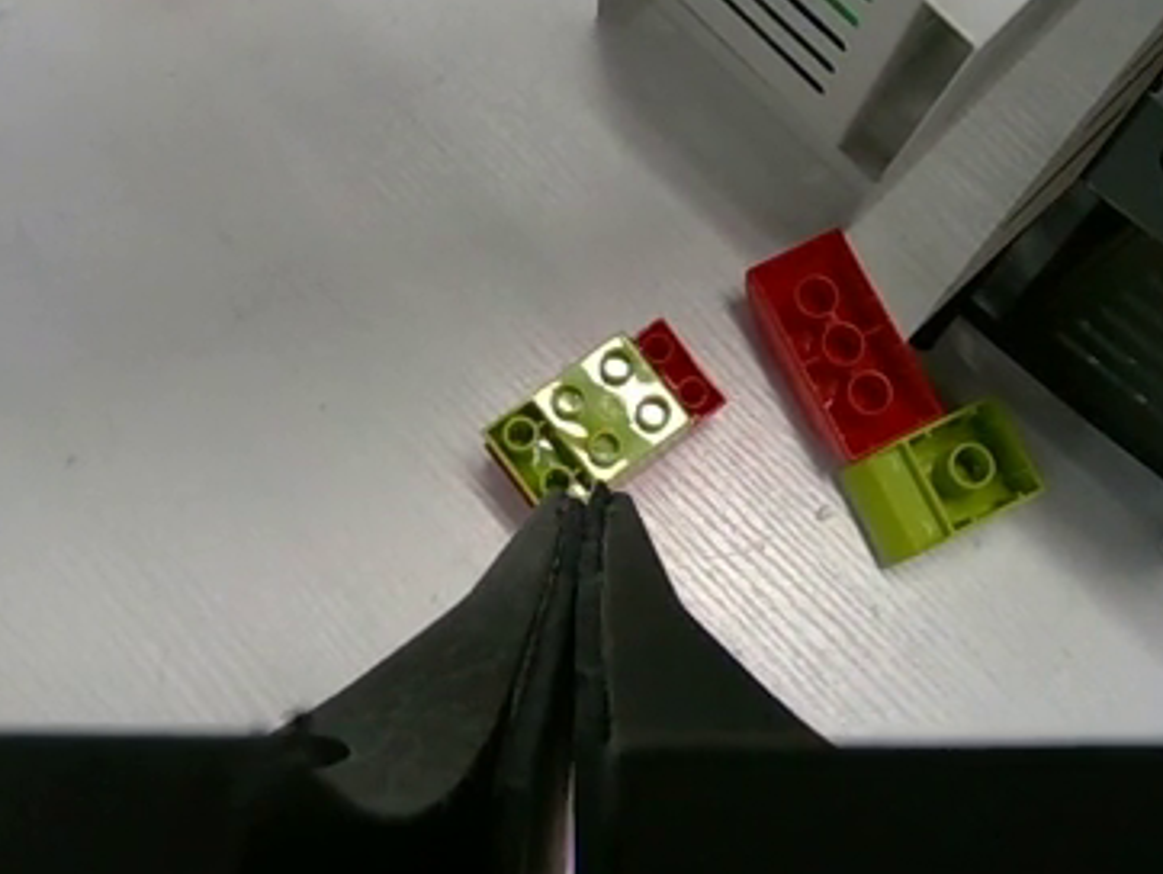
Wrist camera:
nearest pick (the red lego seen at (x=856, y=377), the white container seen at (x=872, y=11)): the white container
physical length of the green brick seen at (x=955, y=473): 2.0 inches
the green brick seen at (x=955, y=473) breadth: 1.2 inches
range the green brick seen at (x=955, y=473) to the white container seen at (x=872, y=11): 5.2 inches
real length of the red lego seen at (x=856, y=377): 2.5 inches
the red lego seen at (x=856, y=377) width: 1.3 inches
